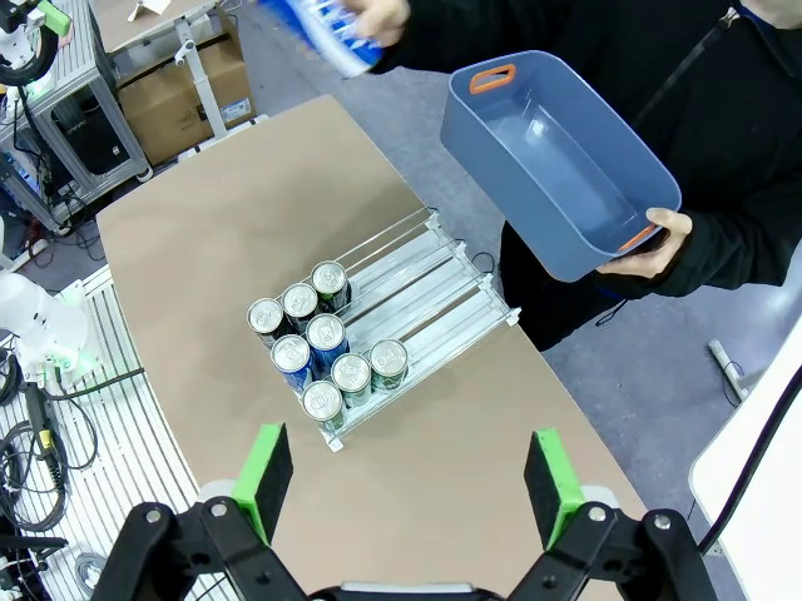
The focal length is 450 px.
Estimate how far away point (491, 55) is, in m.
0.59
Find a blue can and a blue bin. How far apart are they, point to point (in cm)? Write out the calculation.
Blue can: at (327, 328), depth ≈ 59.2 cm
Blue bin: at (569, 174), depth ≈ 56.9 cm
Difference in the image plane ≈ 39.0 cm
Depth difference = 59.2 - 56.9 = 2.3 cm
Total distance = sqrt(difference in the image plane^2 + depth difference^2) = sqrt(39.0^2 + 2.3^2) = 39.1 cm
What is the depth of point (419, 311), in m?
0.75
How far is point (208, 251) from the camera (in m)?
0.78
